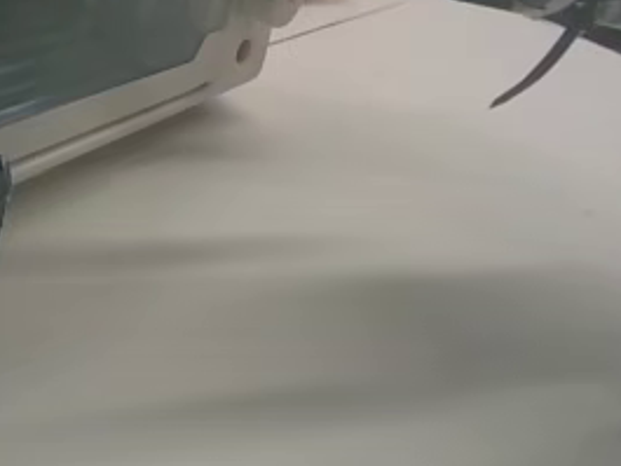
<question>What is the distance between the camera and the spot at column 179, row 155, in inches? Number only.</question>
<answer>16.1</answer>
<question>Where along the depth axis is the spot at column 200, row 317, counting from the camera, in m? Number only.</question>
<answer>0.325</answer>
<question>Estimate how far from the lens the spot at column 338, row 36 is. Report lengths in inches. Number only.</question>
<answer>23.2</answer>
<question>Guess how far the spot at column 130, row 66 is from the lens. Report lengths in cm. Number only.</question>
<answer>36.1</answer>
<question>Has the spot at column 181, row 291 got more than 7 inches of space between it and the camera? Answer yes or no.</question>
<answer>Yes.</answer>
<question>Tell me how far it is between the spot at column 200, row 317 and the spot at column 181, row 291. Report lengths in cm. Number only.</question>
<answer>1.5</answer>
